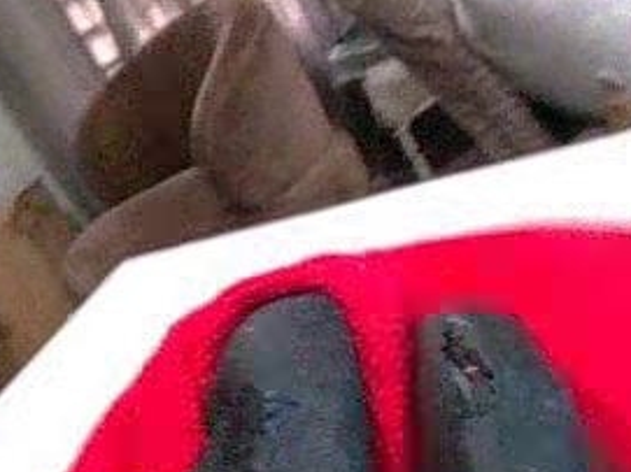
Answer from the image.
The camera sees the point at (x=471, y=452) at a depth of 6.5 centimetres.
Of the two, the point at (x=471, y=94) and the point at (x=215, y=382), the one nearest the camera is the point at (x=215, y=382).
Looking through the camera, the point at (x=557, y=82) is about 99.0 centimetres away.
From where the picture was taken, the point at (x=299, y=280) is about 9.2 centimetres away.
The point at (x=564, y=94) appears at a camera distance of 99.4 centimetres.
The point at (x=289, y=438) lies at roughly 6.7 centimetres from the camera.
